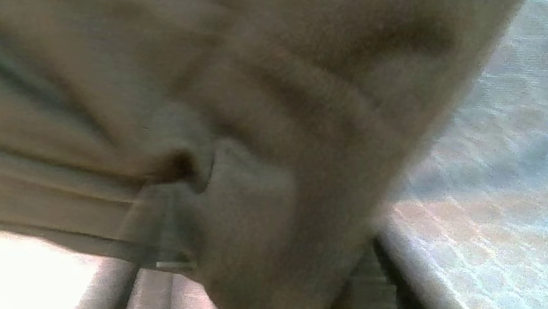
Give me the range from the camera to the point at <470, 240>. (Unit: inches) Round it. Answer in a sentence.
The distance from the camera to the point at <470, 240> is 4 in.
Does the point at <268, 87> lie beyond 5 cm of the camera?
Yes.
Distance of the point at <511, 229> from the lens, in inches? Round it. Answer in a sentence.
The point at <511, 229> is at a depth of 4 in.
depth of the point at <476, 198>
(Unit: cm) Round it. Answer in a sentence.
The point at <476, 198> has a depth from the camera of 10 cm.
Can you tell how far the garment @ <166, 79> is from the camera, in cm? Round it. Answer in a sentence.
Along the camera's viewing axis, the garment @ <166, 79> is 11 cm out.
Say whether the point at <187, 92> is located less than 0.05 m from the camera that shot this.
No.
